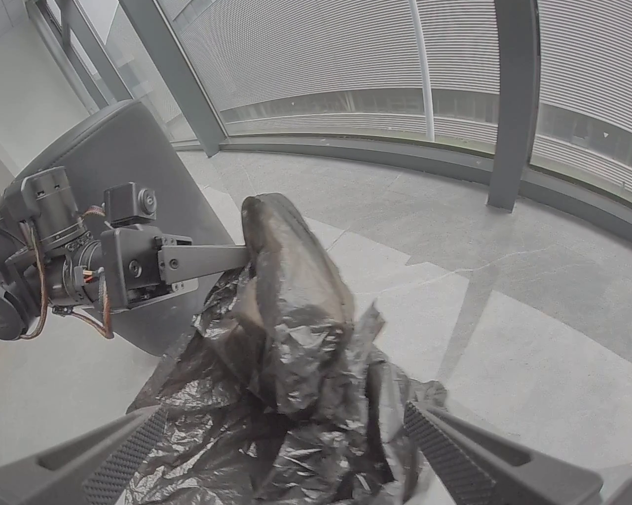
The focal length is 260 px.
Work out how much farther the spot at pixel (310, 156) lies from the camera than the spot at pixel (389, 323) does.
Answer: 57.2 centimetres
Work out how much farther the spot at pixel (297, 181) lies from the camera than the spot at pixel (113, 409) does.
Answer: 47.1 centimetres
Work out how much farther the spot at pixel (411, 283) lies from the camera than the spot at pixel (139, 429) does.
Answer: 42.1 centimetres
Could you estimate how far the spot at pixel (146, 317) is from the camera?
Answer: 35.6 centimetres
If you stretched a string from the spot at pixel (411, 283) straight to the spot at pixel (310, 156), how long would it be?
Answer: 71.6 centimetres
